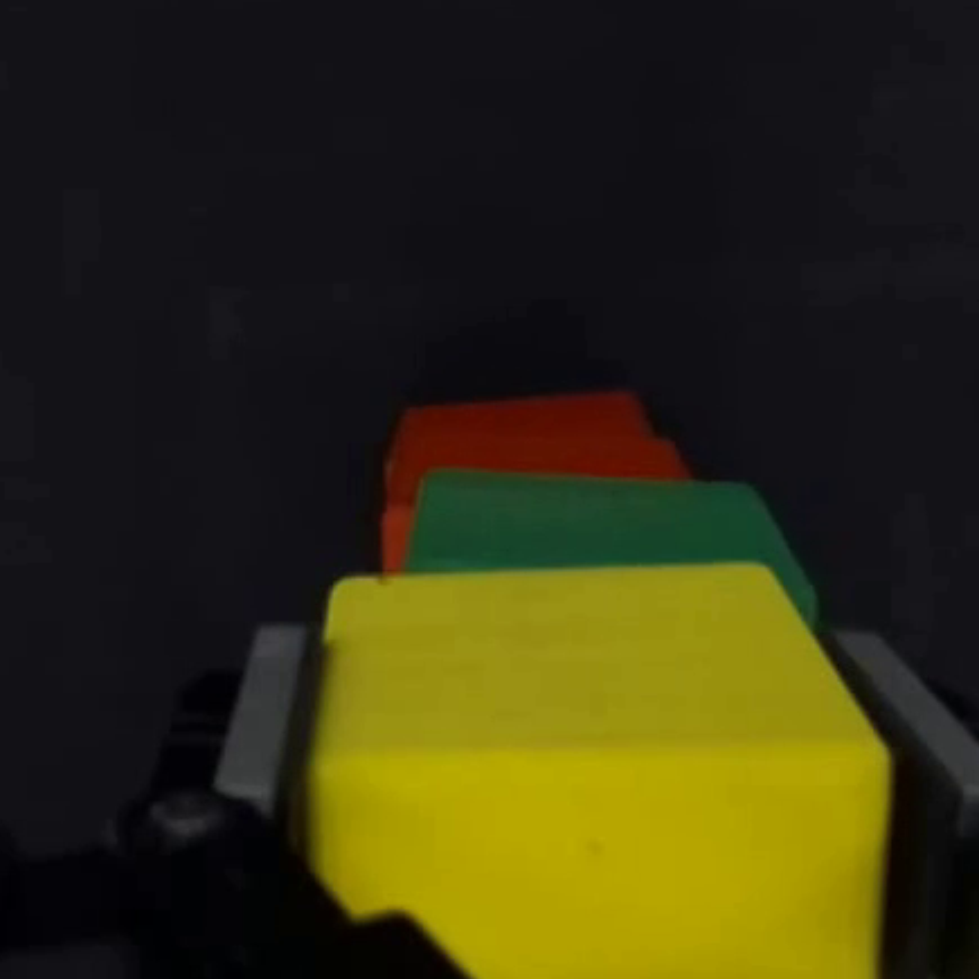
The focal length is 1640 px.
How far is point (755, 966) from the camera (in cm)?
14.4
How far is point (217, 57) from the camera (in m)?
0.344
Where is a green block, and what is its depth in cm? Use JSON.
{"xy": [505, 523], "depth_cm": 22.9}
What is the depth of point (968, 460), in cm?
34.7
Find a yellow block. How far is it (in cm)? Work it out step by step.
Location: (595, 748)
Opposite edges: (310, 787), (885, 828)
Size in pixels = sqrt((885 - 310)^2 + (828 - 787)^2) = 576 px
Physical size: about 4.9 cm
Depth = focal length * physical size / size in pixels = 1640 * 4.9 / 576 = 14.0 cm
